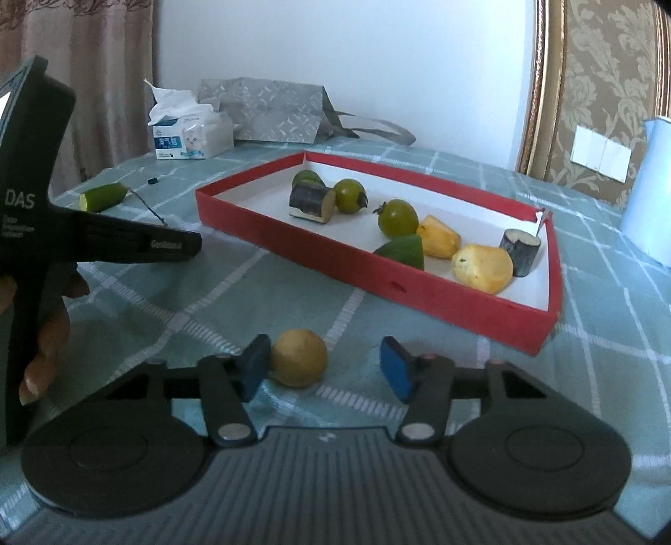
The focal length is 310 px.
Question: Which lies at a shorter distance from the camera: the point at (x=186, y=411) or the point at (x=296, y=146)?
Answer: The point at (x=186, y=411).

Question: What is the depth value of the point at (x=292, y=201)?
Answer: About 27.8cm.

Question: How much distance separates the camera from the point at (x=123, y=70)?
Answer: About 76.5cm.

Question: Distance between the point at (x=296, y=146) and the point at (x=459, y=405) please
Answer: About 52.3cm.

Question: What's the z-distance of the point at (x=70, y=343) from the camera?
Answer: About 15.3cm.

Question: Tell me the distance from the viewpoint to the point at (x=459, y=405).
Answer: About 13.4cm.

Question: does the point at (x=249, y=158) exceed 34cm in distance from the camera
Answer yes or no.
Answer: Yes.

